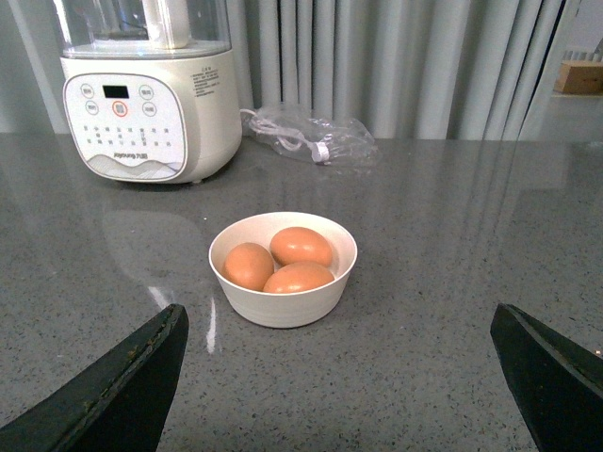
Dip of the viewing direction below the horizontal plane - 29°
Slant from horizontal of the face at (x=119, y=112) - 90°
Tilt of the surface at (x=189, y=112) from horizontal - 89°
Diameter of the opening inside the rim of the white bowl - 11.0 cm
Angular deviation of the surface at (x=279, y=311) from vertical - 16°
